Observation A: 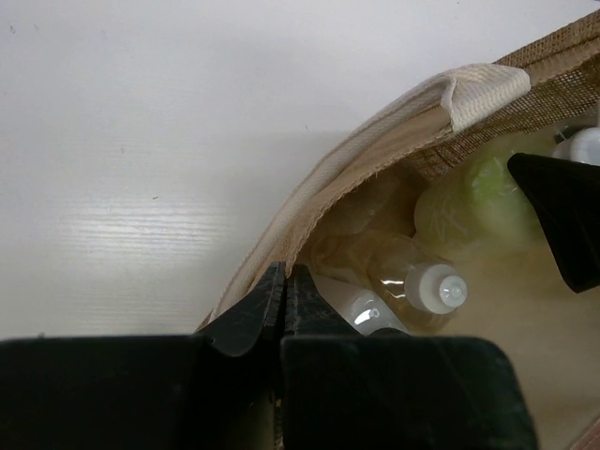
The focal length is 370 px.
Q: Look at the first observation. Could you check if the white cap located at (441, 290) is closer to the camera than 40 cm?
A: Yes.
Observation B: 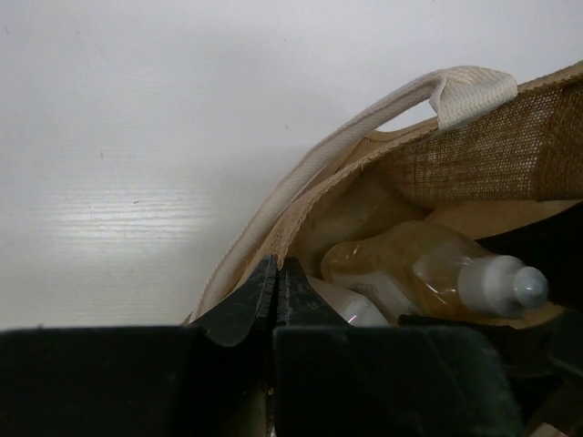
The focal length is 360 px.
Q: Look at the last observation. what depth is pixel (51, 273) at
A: The depth is 31.7 cm.
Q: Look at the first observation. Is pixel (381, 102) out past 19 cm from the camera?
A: Yes.
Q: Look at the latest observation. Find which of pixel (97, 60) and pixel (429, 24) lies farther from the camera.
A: Pixel (429, 24) is farther.
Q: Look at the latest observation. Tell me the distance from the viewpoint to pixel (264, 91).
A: Depth: 36.9 cm.
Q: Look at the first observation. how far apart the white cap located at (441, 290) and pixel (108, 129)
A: That's roughly 32.1 cm.
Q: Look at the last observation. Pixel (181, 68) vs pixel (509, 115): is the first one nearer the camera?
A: No.
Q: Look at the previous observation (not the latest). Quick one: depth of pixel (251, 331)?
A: 8.0 cm from the camera.
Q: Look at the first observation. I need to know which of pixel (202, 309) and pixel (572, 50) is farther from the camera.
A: Pixel (202, 309) lies farther out.
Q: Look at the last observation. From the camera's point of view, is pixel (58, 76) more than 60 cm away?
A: No.
